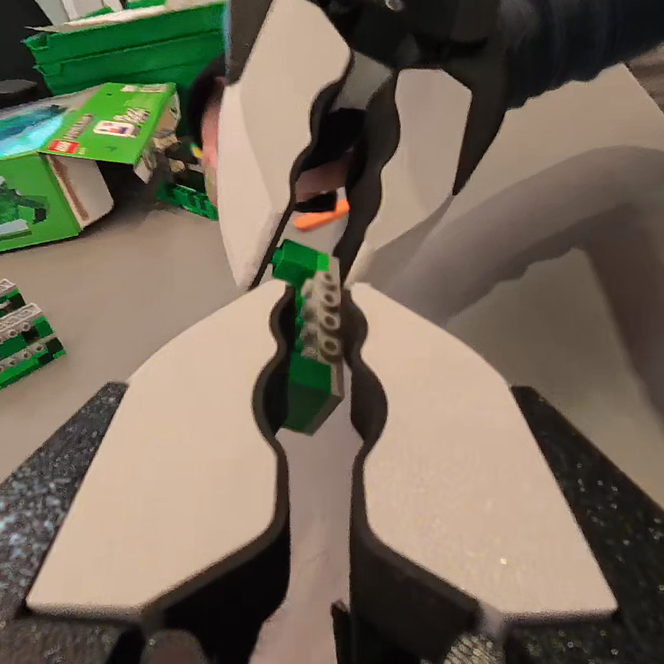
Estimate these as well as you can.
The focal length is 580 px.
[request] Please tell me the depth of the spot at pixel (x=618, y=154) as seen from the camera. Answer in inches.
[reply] 17.3 inches
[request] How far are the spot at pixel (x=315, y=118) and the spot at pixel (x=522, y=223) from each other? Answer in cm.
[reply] 25.4 centimetres
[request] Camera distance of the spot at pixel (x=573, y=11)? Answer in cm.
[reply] 29.5 centimetres
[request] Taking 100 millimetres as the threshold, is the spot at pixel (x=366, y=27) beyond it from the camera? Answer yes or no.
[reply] yes
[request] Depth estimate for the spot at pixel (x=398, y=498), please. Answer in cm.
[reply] 7.6 centimetres
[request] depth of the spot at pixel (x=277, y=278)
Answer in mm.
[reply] 153 millimetres
